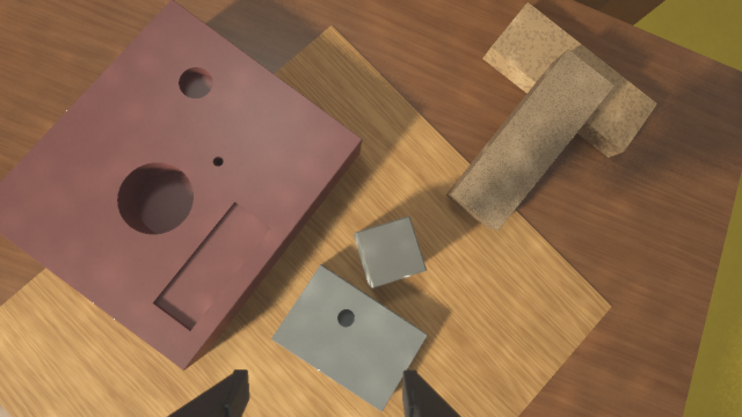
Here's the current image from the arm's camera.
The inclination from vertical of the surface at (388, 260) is 90°.
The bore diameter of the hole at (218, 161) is 7 mm.
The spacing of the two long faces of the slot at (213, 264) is 30 mm.
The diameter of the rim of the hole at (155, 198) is 48 mm.
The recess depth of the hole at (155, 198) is 25 mm.
